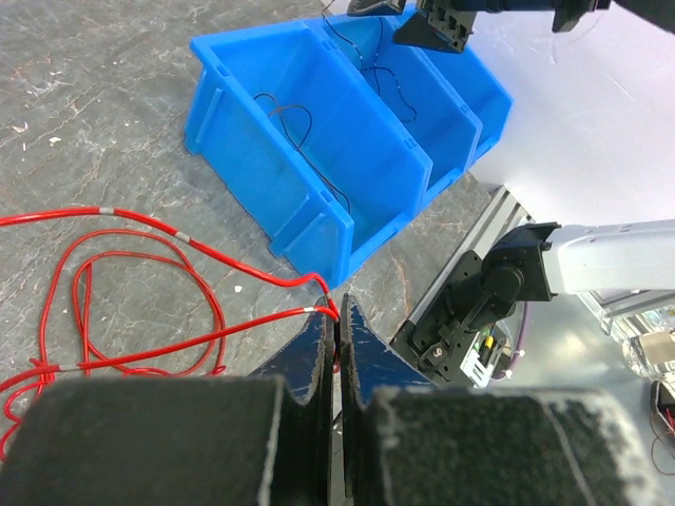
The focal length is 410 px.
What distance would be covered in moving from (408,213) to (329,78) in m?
0.169

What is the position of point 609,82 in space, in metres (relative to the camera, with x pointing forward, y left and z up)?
(0.572, -0.371, 0.240)

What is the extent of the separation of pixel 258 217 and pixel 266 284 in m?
0.068

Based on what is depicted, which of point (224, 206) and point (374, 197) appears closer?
point (224, 206)

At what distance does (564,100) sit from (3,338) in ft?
2.343

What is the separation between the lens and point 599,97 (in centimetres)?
58.7

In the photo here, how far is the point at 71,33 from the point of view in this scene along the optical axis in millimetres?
407

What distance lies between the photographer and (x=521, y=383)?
534mm

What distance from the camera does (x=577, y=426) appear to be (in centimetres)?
3.1

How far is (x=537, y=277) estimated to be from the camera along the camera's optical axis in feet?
1.349

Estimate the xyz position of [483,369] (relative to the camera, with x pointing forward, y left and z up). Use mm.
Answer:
(511, -173, -143)

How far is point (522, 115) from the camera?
2.150 ft

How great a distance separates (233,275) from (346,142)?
7.79 inches

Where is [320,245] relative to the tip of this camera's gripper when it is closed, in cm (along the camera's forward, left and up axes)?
(22.5, 1.9, 2.8)

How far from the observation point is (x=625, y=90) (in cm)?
56.6

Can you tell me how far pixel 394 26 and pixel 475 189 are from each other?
0.284m

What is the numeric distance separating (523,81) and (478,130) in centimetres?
17.3

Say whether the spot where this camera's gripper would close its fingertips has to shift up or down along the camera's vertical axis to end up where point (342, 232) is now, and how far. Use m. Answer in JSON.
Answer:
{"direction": "up", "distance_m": 0.037}

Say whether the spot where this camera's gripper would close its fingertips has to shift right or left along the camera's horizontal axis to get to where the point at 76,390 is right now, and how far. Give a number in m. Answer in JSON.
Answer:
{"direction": "left", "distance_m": 0.019}

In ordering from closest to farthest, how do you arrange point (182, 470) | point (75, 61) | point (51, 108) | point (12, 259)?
point (182, 470) < point (12, 259) < point (51, 108) < point (75, 61)

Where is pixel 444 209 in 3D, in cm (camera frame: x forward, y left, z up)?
(61.3, -14.9, 6.6)

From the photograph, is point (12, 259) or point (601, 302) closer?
point (12, 259)

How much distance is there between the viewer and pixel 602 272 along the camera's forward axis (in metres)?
0.377

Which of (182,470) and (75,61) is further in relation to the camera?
(75,61)

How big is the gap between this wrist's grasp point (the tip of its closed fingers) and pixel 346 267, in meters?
0.224

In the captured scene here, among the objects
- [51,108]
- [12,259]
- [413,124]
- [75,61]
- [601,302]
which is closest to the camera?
[12,259]

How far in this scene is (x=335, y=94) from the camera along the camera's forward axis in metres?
0.446
